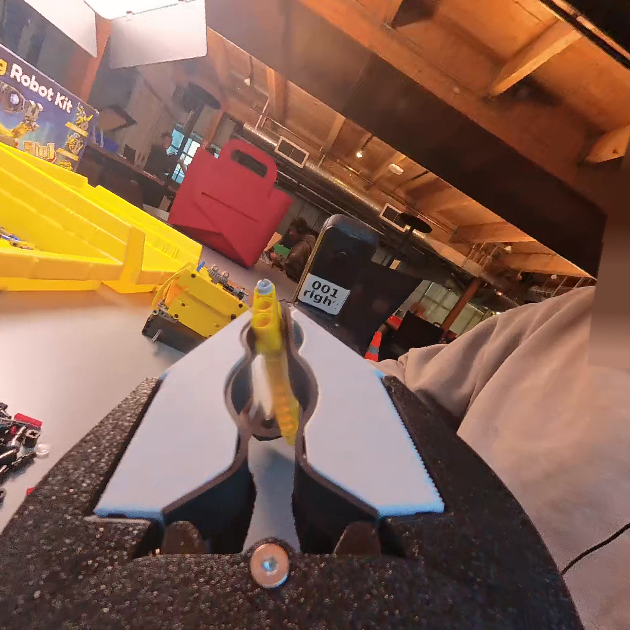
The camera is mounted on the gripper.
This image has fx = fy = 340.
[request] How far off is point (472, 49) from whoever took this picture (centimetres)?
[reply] It's about 380.6 cm away.
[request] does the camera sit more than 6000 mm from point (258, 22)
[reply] no
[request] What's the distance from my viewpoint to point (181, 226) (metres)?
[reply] I'd say 1.088 m.
